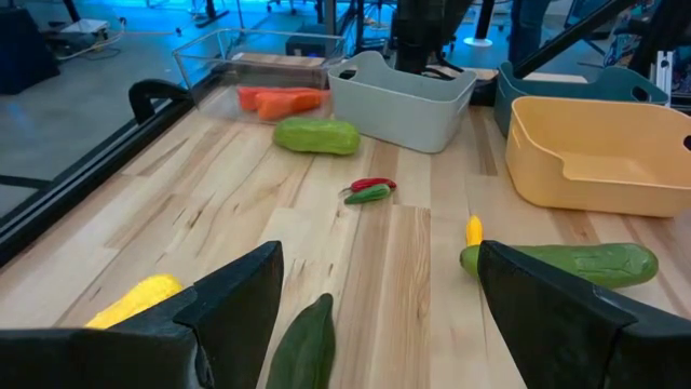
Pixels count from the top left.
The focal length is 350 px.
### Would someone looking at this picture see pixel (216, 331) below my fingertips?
Yep

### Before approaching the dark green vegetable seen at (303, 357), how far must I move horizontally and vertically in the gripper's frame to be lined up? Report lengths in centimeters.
4.2 left, then 13.0 down

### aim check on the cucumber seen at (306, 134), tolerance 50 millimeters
Nope

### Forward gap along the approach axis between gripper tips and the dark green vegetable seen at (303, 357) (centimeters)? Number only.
9.2

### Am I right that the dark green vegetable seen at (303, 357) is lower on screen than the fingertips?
Yep

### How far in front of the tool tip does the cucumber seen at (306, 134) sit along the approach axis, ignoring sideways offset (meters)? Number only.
0.372

